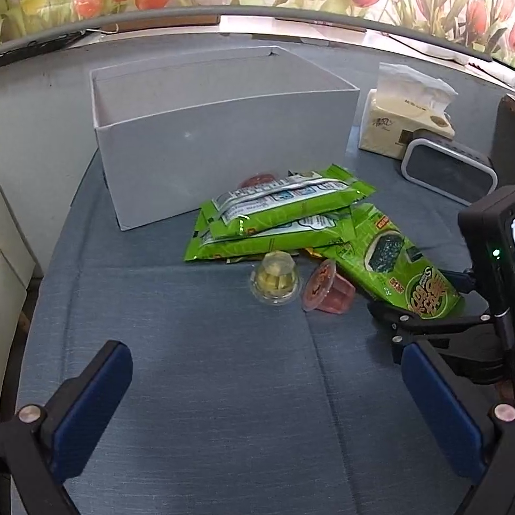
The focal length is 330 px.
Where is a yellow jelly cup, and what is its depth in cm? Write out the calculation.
Position in the image: (275, 284)
Opposite edges: (275, 251), (275, 303)
Span in pixels = 303 - 251 = 52 px
Actual span ≈ 4.6 cm
Depth = focal length · actual span / span in pixels = 330 · 4.6 / 52 = 29.2 cm
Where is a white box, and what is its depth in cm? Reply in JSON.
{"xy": [221, 157], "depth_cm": 31.5}
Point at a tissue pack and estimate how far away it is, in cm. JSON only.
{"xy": [409, 119], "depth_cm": 41.3}
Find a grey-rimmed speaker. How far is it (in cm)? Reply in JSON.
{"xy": [448, 173], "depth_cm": 39.4}
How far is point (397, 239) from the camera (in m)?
0.29
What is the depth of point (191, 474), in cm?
17.7
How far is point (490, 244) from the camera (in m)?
0.14
